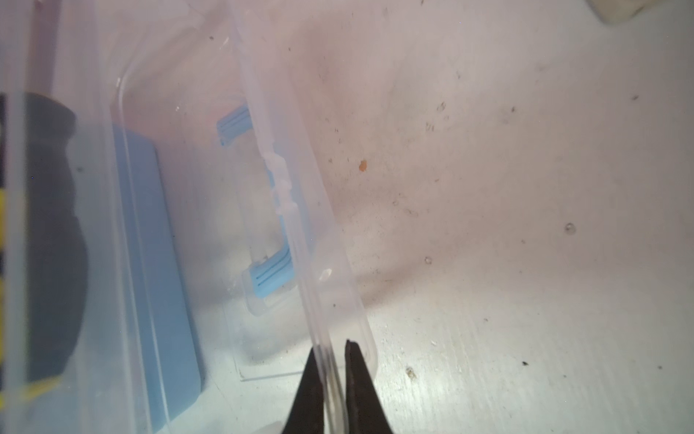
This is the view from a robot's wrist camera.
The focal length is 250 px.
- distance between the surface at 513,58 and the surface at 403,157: 8 cm
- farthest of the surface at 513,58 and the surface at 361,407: the surface at 513,58
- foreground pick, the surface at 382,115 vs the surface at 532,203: the surface at 532,203
